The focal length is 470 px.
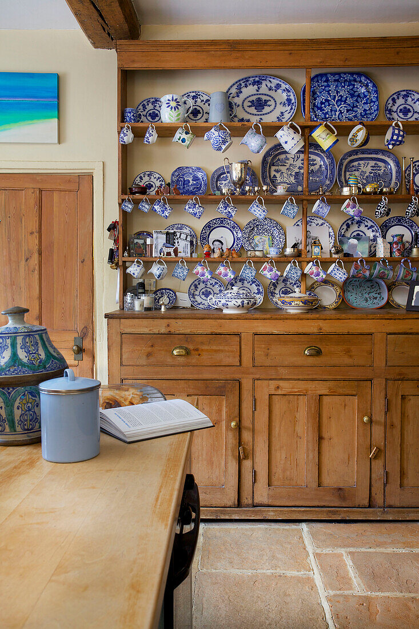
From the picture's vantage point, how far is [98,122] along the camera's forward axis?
2965 mm

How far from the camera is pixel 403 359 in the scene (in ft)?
8.02

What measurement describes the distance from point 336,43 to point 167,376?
207cm

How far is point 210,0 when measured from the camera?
264 cm

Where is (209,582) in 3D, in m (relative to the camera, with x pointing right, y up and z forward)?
(0.00, -1.10, 1.95)

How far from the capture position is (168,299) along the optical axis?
117 inches

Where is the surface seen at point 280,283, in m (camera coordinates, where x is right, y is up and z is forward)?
(0.45, 0.20, 3.00)

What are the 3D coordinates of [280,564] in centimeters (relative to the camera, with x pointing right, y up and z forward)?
(31, -109, 208)

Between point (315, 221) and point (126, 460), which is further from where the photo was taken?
point (315, 221)

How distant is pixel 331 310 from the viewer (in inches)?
109

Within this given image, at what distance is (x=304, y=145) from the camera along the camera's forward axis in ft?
9.48

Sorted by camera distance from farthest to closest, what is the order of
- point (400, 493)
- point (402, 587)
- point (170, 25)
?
point (170, 25) > point (400, 493) > point (402, 587)

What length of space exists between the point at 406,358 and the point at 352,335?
0.30 m

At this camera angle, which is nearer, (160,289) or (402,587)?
(402,587)

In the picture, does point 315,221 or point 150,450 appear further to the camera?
point 315,221

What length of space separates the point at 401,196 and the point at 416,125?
408mm

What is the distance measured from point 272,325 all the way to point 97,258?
1237 mm

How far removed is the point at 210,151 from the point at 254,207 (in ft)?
1.64

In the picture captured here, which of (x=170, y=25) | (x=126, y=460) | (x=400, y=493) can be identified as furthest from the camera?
(x=170, y=25)

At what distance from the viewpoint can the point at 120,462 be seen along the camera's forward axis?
0.94 meters

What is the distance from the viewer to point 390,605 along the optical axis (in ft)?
5.92

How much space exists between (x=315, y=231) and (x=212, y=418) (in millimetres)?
1341

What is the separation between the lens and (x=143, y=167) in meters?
3.00
